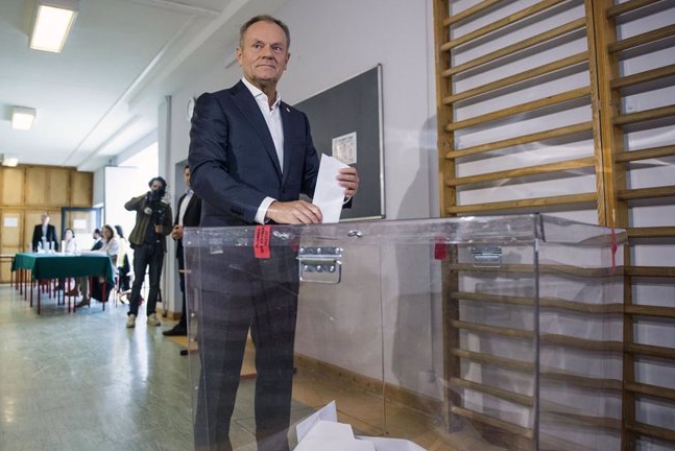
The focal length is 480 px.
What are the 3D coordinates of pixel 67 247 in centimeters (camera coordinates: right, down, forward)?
(-429, 36, 763)

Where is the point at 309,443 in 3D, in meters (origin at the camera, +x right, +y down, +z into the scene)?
(-0.04, 0.32, 0.72)

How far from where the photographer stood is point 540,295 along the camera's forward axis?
1.86 ft

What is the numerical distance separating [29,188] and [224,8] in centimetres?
965

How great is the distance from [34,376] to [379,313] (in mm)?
2806

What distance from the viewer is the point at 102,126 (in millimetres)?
7439

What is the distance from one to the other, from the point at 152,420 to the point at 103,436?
0.72 feet

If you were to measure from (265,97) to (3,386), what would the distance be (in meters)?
2.43

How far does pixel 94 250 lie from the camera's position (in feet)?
25.0

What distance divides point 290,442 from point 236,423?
0.36ft

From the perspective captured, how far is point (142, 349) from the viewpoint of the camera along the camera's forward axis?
3584 mm

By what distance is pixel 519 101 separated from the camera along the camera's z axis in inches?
74.0

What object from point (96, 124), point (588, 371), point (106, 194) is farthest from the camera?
point (106, 194)

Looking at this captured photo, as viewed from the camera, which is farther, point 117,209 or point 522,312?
point 117,209

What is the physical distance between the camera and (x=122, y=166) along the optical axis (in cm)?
942

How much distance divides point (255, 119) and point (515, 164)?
1120mm

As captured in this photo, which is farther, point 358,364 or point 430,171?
point 430,171

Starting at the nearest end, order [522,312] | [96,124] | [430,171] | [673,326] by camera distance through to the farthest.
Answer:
[522,312] → [673,326] → [430,171] → [96,124]

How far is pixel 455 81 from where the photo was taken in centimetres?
215

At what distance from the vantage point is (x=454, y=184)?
2053 millimetres

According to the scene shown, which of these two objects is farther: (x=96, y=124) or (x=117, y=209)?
(x=117, y=209)

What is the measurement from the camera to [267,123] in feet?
4.09

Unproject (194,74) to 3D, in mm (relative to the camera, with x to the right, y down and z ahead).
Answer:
(-1423, -1501, 4816)
